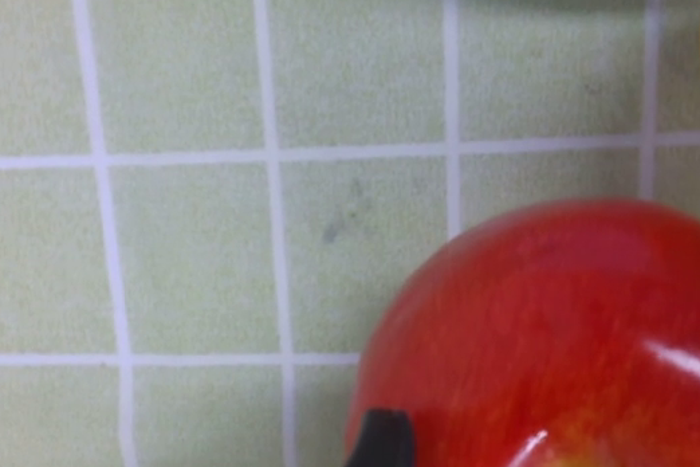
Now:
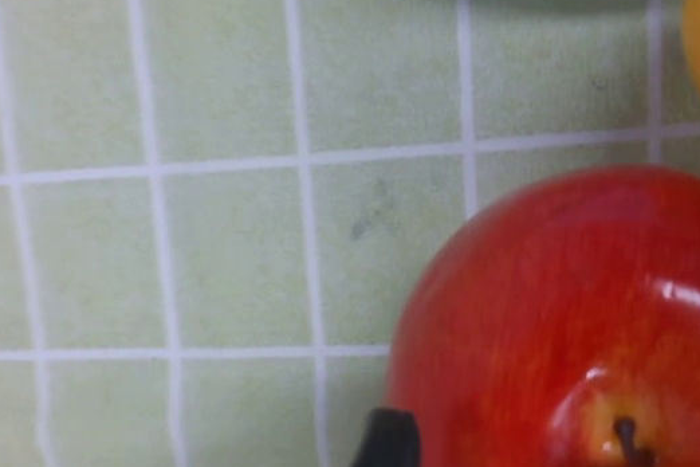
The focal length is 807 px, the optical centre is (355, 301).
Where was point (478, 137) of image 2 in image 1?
[462, 139]
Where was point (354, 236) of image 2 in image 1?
[327, 239]
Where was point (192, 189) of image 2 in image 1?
[145, 184]
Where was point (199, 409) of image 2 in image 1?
[152, 420]
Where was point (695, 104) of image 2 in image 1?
[690, 112]
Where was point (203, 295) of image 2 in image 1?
[157, 299]
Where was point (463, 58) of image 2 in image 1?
[449, 53]
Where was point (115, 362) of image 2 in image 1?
[57, 369]
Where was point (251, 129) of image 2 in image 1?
[213, 120]
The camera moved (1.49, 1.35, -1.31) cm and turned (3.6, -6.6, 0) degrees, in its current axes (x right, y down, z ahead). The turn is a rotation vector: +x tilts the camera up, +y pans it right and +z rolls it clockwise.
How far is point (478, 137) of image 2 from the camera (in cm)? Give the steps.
Same point in image 1: (462, 139)
Lens distortion: small
Without the rotation = (462, 139) rotated by (-3.6, 6.6, 0) degrees = (557, 188)
Shift in x = 557 - 478 = 79 px
Pixels from centre = 557 - 355 = 202 px
Depth = (focal length * move right - pixels from centre * move ahead) / shift = (807 * 1.49 - 202 * (-1.31)) / 79 = (1202.43 - (-264.62)) / 79 = 1467.05 / 79 = 18.6 cm
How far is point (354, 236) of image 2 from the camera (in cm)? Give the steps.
Same point in image 1: (327, 239)
Lens distortion: small
Without the rotation = (327, 239) rotated by (-3.6, 6.6, 0) degrees = (420, 290)
Shift in x = 420 - 354 = 66 px
Pixels from centre = 420 - 355 = 65 px
Depth = (focal length * move right - pixels from centre * move ahead) / shift = (807 * 1.49 - 65 * (-1.31)) / 66 = (1202.43 - (-85.15)) / 66 = 1287.58 / 66 = 19.5 cm
